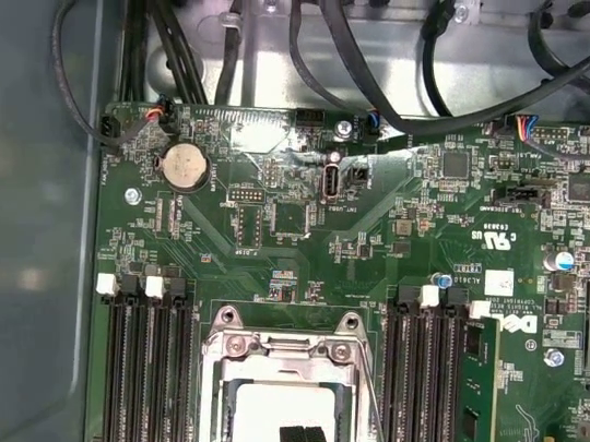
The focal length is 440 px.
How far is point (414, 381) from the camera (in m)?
0.192
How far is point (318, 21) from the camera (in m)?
0.212
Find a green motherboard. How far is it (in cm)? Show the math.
Location: (315, 217)
Edge pixels: (93, 314), (586, 314)
Apparent span = 586 - 93 = 493 px
Real span ~ 22.3 cm
Distance = focal length * real span / apparent span = 440 * 22.3 / 493 = 19.9 cm
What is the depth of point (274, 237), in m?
0.197
